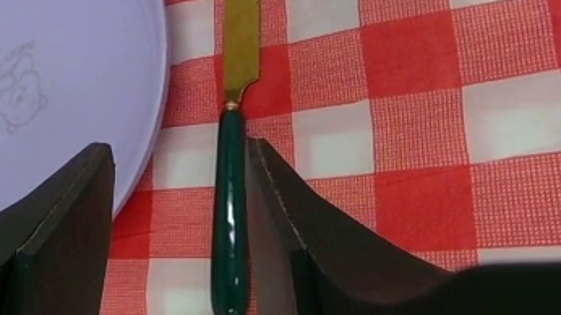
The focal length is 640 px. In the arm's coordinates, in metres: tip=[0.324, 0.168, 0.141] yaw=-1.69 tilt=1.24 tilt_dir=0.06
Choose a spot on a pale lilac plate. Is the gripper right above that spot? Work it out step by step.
Pale lilac plate: pixel (15, 47)
Spot straight below the gripper: (320, 201)
Offset right in the image ≈ -0.153 m
Offset up in the image ≈ 0.087 m
Image right, in the arm's axes = (cos(yaw), sin(yaw)) = (cos(-1.69), sin(-1.69)) = (-0.119, -0.993)
Image up, in the arm's axes = (-sin(yaw), cos(yaw)) = (0.993, -0.119)
Move = offset right × image right + offset up × image up = -0.153 × (-0.119, -0.993) + 0.087 × (0.993, -0.119) = (0.105, 0.142) m
New position = tip + move = (0.324, 0.168) + (0.105, 0.142) = (0.429, 0.310) m
Distance to move = √(0.105² + 0.142²) = 0.177 m
Lined up (within 0.02 m)? 0.177 ≥ 0.02, so no
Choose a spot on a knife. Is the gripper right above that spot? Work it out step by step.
Knife: pixel (232, 286)
Spot straight below the gripper: (320, 201)
Offset right in the image ≈ -0.035 m
Offset up in the image ≈ -0.029 m
Image right, in the arm's axes = (cos(yaw), sin(yaw)) = (cos(-1.69), sin(-1.69)) = (-0.119, -0.993)
Image up, in the arm's axes = (-sin(yaw), cos(yaw)) = (0.993, -0.119)
Move = offset right × image right + offset up × image up = -0.035 × (-0.119, -0.993) + (-0.029) × (0.993, -0.119) = (-0.025, 0.038) m
New position = tip + move = (0.324, 0.168) + (-0.025, 0.038) = (0.299, 0.206) m
Distance to move = √((-0.025)² + 0.038²) = 0.045 m
Lined up (within 0.02 m)? 0.045 ≥ 0.02, so no
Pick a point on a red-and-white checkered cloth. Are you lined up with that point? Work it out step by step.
Red-and-white checkered cloth: pixel (448, 88)
Spot straight below the gripper: (320, 201)
Offset right in the image ≈ 0.050 m
Offset up in the image ≈ 0.036 m
Image right, in the arm's axes = (cos(yaw), sin(yaw)) = (cos(-1.69), sin(-1.69)) = (-0.119, -0.993)
Image up, in the arm's axes = (-sin(yaw), cos(yaw)) = (0.993, -0.119)
Move = offset right × image right + offset up × image up = 0.050 × (-0.119, -0.993) + 0.036 × (0.993, -0.119) = (0.030, -0.054) m
New position = tip + move = (0.324, 0.168) + (0.030, -0.054) = (0.354, 0.114) m
Distance to move = √(0.030² + (-0.054)²) = 0.062 m
Lined up (within 0.02 m)? 0.062 ≥ 0.02, so no
